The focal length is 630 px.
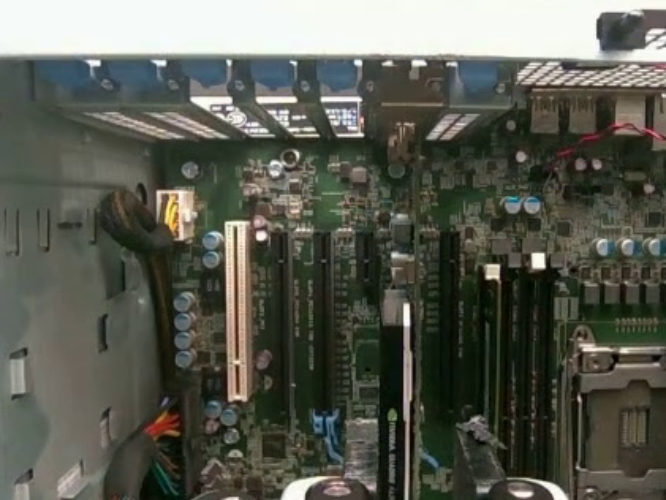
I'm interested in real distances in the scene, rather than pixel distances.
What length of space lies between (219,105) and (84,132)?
60mm

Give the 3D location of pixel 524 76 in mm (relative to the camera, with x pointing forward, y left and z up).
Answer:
(229, -72, 65)

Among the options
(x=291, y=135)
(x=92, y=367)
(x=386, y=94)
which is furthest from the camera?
(x=291, y=135)

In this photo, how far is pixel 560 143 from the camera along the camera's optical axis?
0.969ft

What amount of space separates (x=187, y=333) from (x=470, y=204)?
5.94 inches

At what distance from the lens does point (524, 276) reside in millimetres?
296

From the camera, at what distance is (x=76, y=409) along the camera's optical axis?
0.771 feet

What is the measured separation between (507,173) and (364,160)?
70mm

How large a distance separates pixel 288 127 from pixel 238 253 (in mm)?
65

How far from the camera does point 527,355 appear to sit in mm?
302

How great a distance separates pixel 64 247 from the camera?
225 mm

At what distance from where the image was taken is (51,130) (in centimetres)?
21.5

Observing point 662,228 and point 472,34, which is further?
point 662,228

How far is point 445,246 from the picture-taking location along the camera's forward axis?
299 millimetres

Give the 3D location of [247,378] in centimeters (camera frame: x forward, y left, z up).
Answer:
(30.0, 4.0, -6.1)

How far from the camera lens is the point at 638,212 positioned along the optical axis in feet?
0.975

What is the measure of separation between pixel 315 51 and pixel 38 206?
0.362ft

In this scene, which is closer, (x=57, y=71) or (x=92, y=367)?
(x=57, y=71)

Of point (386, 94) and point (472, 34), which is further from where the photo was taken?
point (386, 94)

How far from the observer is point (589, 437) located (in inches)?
11.93

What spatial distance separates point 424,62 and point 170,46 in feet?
0.249

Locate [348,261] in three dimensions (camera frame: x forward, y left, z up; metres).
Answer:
(0.308, -0.008, -0.006)

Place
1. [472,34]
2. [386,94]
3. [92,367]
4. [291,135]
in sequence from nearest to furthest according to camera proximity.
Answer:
[472,34] → [386,94] → [92,367] → [291,135]
